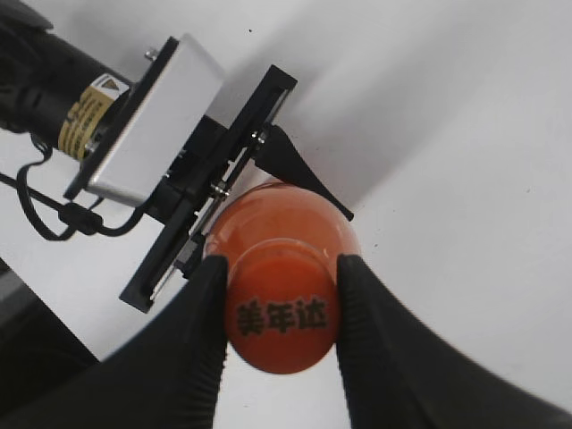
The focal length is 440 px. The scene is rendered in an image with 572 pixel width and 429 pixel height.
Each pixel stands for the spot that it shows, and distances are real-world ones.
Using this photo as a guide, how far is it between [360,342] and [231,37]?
0.968ft

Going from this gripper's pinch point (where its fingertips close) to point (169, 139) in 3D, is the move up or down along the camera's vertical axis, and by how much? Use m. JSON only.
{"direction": "up", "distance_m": 0.048}

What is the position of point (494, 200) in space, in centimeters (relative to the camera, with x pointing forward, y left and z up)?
(34.2, -16.0, -0.2)

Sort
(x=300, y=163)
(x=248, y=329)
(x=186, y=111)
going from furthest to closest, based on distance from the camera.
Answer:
1. (x=300, y=163)
2. (x=186, y=111)
3. (x=248, y=329)

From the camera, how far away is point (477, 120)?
1.107 feet

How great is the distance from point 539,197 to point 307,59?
0.683 feet

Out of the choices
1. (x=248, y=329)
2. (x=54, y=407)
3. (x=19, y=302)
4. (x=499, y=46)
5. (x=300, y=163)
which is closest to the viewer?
(x=54, y=407)

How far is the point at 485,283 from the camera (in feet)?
1.137

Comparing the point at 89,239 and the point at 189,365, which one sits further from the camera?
the point at 89,239

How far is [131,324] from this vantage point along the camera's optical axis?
13.74 inches

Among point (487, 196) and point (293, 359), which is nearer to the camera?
point (293, 359)

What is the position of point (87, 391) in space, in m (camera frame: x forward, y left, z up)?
(0.064, 0.029, -0.028)

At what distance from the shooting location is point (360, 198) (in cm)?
34.3

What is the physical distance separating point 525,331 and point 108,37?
0.395 meters

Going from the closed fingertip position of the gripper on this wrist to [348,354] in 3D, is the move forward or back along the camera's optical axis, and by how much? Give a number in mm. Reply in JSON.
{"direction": "back", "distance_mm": 21}

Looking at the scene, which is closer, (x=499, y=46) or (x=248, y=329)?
(x=248, y=329)

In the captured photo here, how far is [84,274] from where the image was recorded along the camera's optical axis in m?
0.347

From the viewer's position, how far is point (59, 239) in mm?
270

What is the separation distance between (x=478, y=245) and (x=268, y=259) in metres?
0.282

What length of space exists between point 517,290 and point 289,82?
0.243 m

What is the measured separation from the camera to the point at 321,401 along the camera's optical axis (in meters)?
0.353

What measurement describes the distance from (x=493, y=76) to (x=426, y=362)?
0.318m

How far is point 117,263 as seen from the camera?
346 mm

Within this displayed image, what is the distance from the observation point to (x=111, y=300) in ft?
1.142

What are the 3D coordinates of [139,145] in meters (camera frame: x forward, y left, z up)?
(0.170, 0.057, 0.020)

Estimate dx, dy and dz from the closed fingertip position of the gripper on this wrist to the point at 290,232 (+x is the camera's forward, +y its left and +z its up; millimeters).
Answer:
(19, -2, 14)

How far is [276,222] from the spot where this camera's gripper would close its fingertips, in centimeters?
2.9
